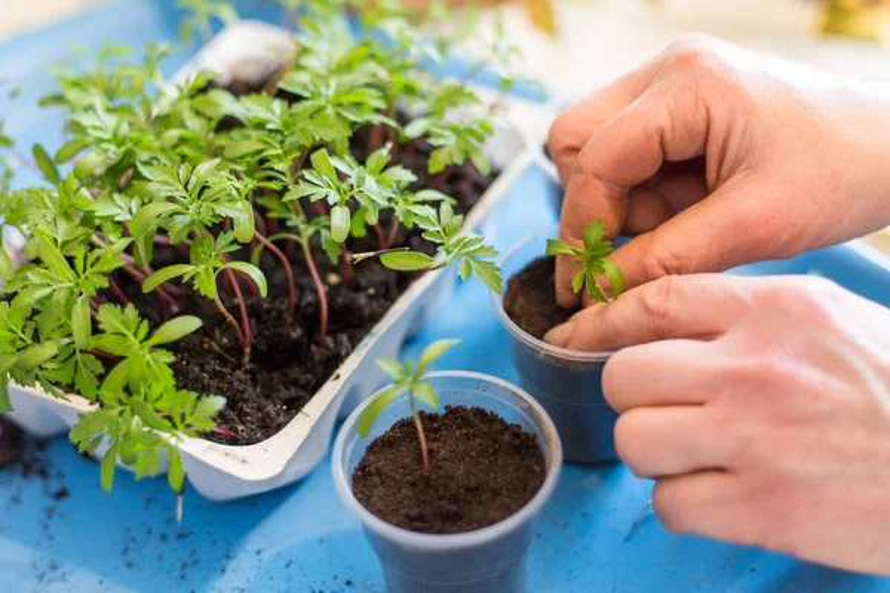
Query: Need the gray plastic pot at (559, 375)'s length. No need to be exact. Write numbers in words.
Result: Eighty millimetres.
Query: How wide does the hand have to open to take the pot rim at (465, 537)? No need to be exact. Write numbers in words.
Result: Sixty-five millimetres.
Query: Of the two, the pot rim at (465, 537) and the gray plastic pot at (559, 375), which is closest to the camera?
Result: The pot rim.
